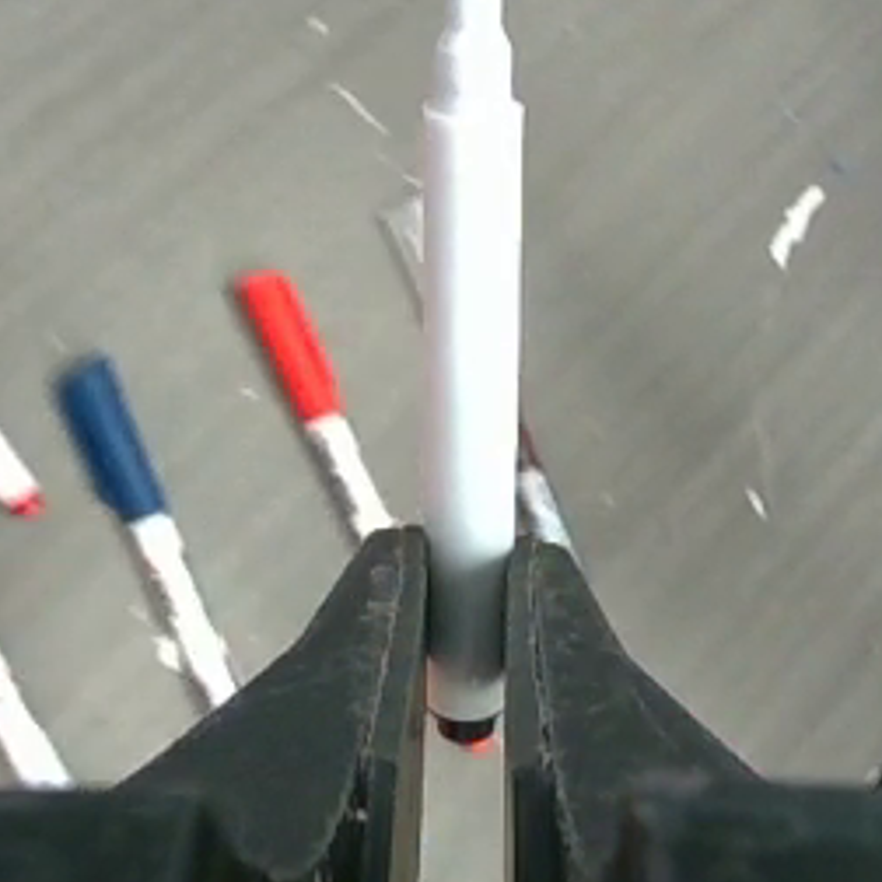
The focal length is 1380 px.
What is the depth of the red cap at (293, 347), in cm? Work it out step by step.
Actual span ≈ 4.1 cm
Edge pixels: (256, 273), (327, 414)
Apparent span = sqrt((327 - 256)^2 + (414 - 273)^2) = 158 px
Distance = focal length * actual span / apparent span = 1380 * 4.1 / 158 = 35.8 cm
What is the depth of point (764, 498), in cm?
43.1
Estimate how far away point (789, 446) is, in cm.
43.6
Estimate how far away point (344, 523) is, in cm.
37.0
